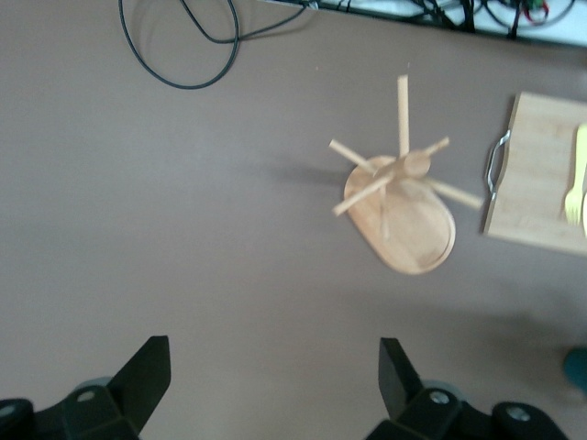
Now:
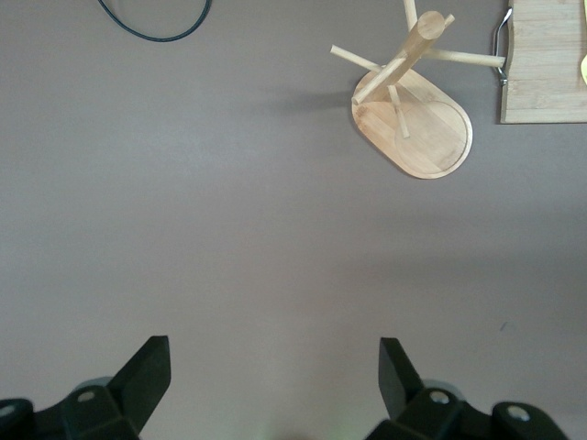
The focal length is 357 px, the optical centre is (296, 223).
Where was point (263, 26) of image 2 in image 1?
[277, 95]
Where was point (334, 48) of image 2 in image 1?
[333, 142]
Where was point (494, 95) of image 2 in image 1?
[482, 206]
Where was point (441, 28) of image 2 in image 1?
[425, 167]
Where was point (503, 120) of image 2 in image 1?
[486, 232]
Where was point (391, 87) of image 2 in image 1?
[381, 187]
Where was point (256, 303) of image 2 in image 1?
[212, 358]
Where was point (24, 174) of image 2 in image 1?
[14, 181]
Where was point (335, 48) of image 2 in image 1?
[334, 142]
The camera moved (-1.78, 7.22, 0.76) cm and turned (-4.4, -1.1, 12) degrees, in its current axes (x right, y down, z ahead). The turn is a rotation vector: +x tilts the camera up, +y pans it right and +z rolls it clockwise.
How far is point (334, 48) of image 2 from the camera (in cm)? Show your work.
Same point in image 1: (333, 142)
Lens distortion: small
Without the rotation = (333, 142) rotated by (4.4, 1.1, -12) degrees = (320, 106)
Disparity in y = 106 - 48 = 58 px
Pixels from centre = 106 - 223 = -117 px
Depth = (focal length × move down - pixels from centre × move ahead) / disparity = (357 × 7.22 - (-117) × 0.76) / 58 = (2577.54 - (-88.92)) / 58 = 2666.46 / 58 = 46.0 cm
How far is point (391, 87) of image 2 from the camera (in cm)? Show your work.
Same point in image 1: (381, 187)
Lens distortion: small
Without the rotation = (381, 187) rotated by (4.4, 1.1, -12) degrees = (377, 141)
Disparity in y = 141 - 87 = 54 px
Pixels from centre = 141 - 223 = -82 px
Depth = (focal length × move down - pixels from centre × move ahead) / disparity = (357 × 7.22 - (-82) × 0.76) / 54 = (2577.54 - (-62.32)) / 54 = 2639.86 / 54 = 48.9 cm
